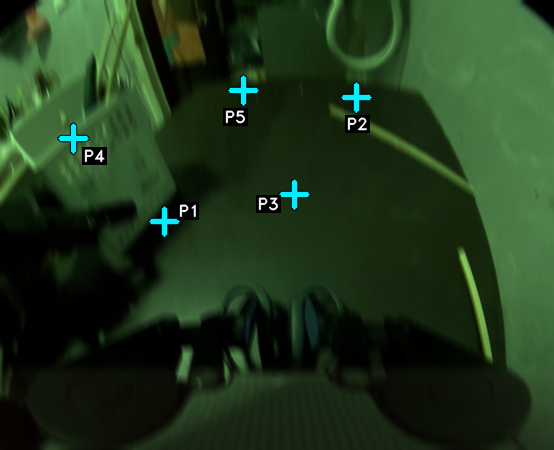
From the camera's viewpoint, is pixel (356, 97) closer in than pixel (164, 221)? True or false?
False
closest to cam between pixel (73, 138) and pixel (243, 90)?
The closer one is pixel (73, 138).
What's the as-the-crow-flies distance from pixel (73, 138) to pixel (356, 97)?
It's about 0.420 m.
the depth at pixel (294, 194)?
That's 0.266 m.
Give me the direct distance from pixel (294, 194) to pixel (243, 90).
Approximately 0.312 m.
